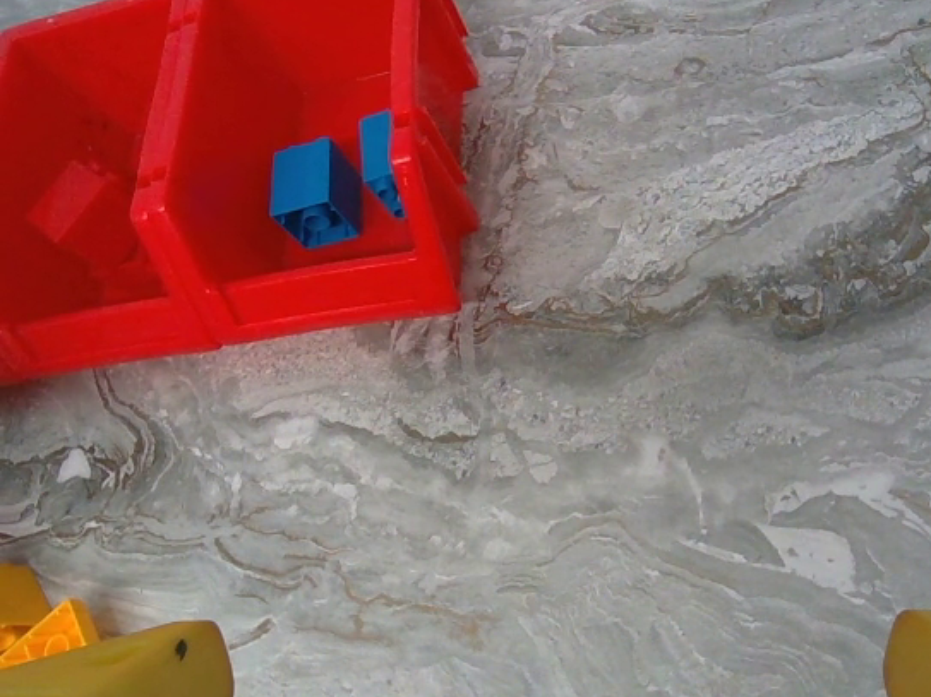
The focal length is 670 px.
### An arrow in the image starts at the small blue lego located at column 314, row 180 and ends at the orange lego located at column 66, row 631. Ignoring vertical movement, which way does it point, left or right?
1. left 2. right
1

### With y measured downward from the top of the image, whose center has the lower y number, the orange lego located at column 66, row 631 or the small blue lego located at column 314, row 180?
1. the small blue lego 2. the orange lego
1

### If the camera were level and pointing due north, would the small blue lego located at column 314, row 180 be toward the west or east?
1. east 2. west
2

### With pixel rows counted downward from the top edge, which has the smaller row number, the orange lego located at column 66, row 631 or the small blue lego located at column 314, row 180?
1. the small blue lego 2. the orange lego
1

